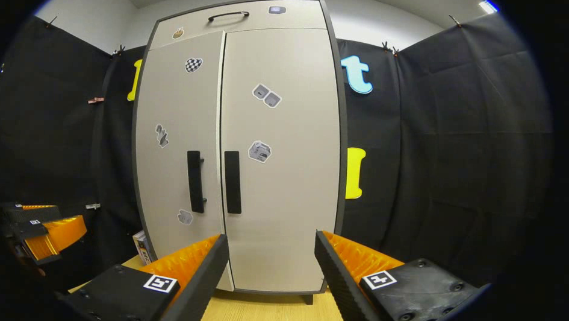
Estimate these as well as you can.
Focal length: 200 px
Estimate the true distance between the cabinet seen at [241, 156] and the small box seen at [141, 244]. No need to be exact.
22 inches.
Depth of pixel [404, 156] minus depth of the cabinet seen at [241, 156]? No need to be exact.
27 inches.
Tell me the distance between the camera and the small box seen at [141, 244]. No need to be exact.
19 inches.
Does the camera see pixel [392, 157] from a shorter distance than pixel [170, 113]? Reply YES or NO.
NO.
Which one's nearer, pixel [310, 45] or pixel [394, 138]?
Pixel [310, 45].
What's the range from the camera to pixel [359, 154]? No need to be exact.
43 inches.
What's the distance from my viewpoint to pixel [360, 175]? No need to be exact.
43 inches.
Not the pixel distance, the real one: how far is pixel [359, 154] from pixel [394, 138]? No need to be exact.
11 inches.
